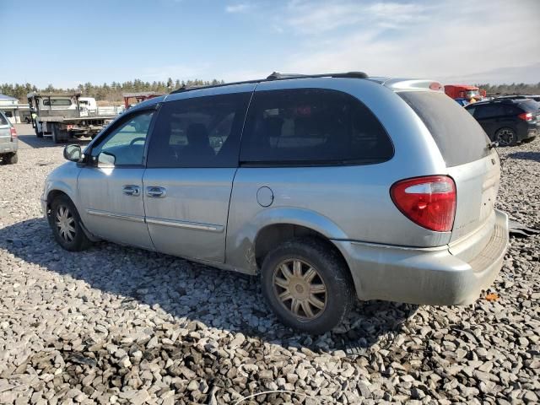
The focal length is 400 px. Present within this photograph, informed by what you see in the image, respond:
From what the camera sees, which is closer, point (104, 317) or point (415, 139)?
point (415, 139)

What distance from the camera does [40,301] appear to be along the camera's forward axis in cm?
370

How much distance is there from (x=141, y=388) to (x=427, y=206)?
2.14m

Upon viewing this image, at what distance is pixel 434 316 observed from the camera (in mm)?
3254

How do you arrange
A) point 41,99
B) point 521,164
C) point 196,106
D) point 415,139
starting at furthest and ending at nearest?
point 41,99
point 521,164
point 196,106
point 415,139

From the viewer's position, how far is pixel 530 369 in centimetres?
261

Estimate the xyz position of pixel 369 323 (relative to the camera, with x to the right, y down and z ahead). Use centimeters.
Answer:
(80, 97, 319)

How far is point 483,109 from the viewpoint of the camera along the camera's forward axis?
14477 millimetres

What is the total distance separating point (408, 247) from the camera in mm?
2512

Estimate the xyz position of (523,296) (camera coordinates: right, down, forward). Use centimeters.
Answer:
(224, 83, 352)

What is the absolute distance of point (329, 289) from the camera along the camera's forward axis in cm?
285

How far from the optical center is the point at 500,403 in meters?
2.34

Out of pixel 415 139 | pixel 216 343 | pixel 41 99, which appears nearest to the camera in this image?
pixel 415 139

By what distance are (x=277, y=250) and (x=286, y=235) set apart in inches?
6.9

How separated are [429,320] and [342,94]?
1915mm

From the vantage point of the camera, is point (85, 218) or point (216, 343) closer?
point (216, 343)

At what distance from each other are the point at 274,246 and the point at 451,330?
59.5 inches

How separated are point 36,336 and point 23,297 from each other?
0.85 metres

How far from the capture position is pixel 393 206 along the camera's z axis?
2488mm

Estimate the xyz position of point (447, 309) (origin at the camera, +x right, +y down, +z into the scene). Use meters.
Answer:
(1.50, 0.90, 3.37)

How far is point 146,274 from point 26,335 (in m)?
1.27

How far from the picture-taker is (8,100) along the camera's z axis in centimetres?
4525

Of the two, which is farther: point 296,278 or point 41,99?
point 41,99
